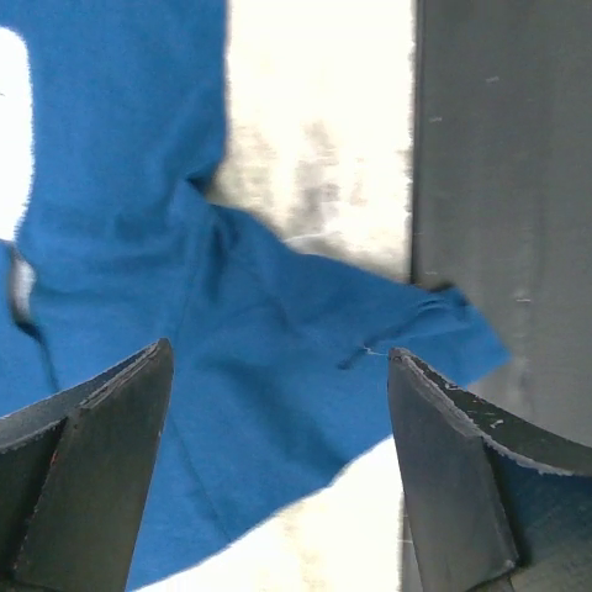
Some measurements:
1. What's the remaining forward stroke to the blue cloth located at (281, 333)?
roughly 3.1 in
